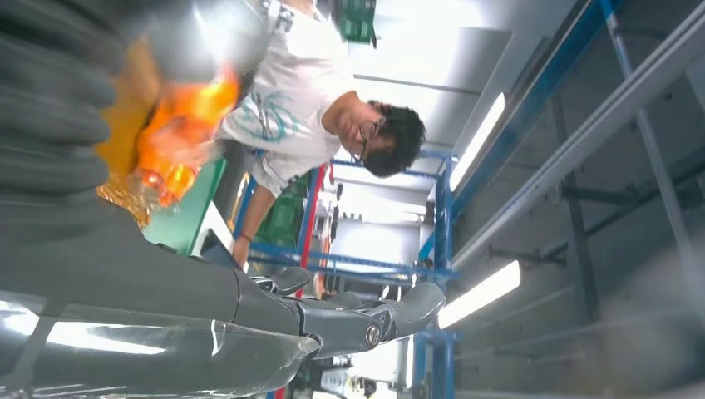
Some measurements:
**Question:** Let me know the depth of point x=155, y=148. [centimeters] Roughly is fine. Reply in plain English.
**Answer:** From the lens, point x=155, y=148 is about 55 cm away.

**Question:** Estimate how far point x=283, y=204 lies from point x=155, y=148 in the physical scene. [centimeters] Roughly is fine. Reply in plain English.
**Answer:** Point x=283, y=204 lies at a distance from point x=155, y=148 of about 195 cm.

**Question:** Compute the norm of the vector from point x=145, y=142 to point x=314, y=368. [centimeters] Roughly is fine. Reply in plain English.
**Answer:** The real-world distance between point x=145, y=142 and point x=314, y=368 is approximately 292 cm.

